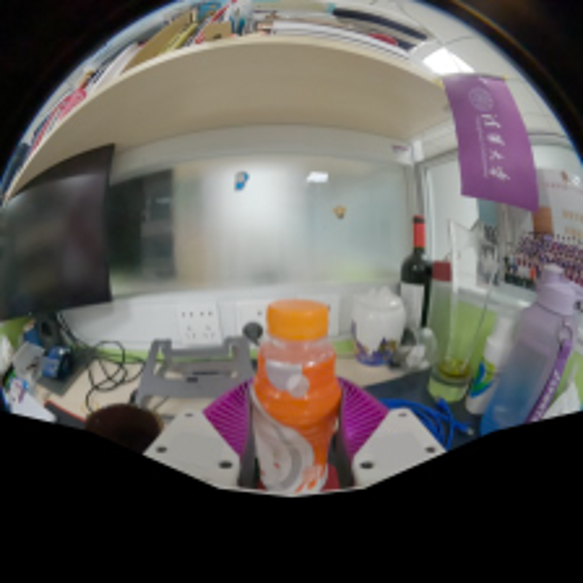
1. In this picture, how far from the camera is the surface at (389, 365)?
roughly 15.3 inches
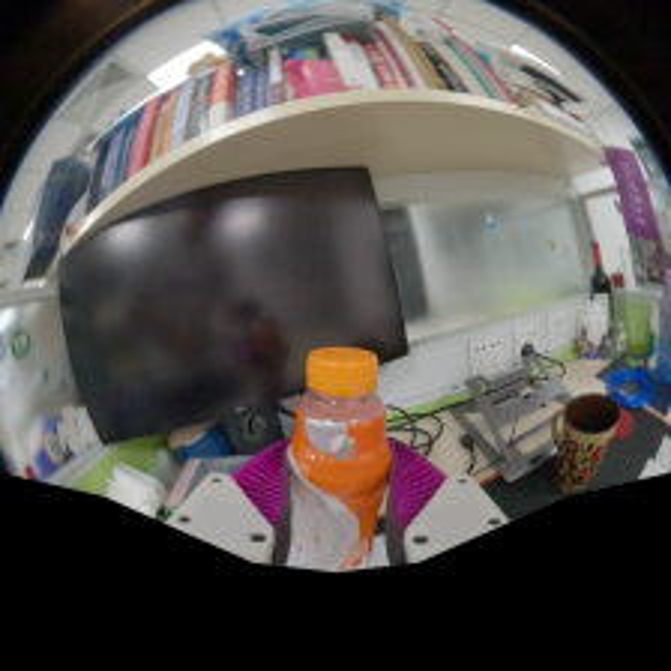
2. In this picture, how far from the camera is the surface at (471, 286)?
roughly 18.4 inches
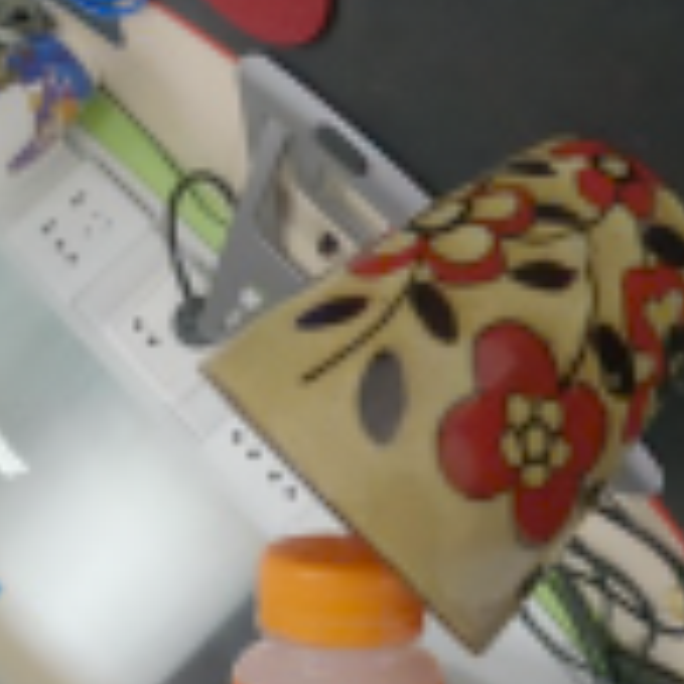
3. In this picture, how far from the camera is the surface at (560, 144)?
roughly 5.5 inches
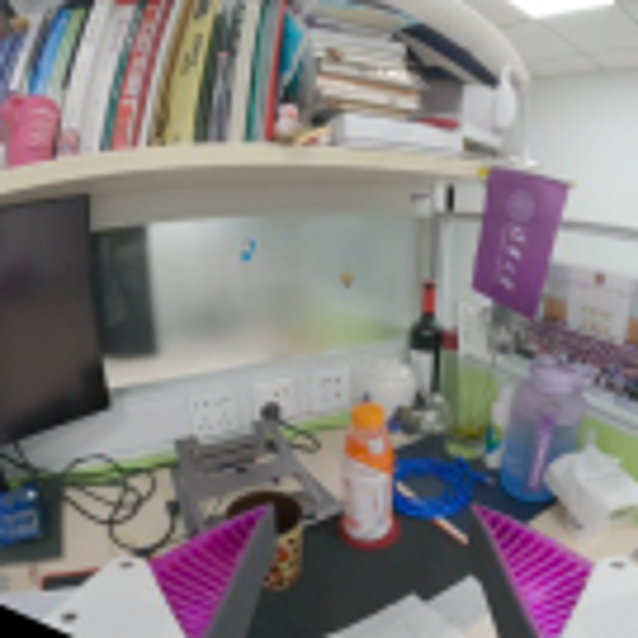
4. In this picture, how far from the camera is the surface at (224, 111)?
roughly 17.1 inches
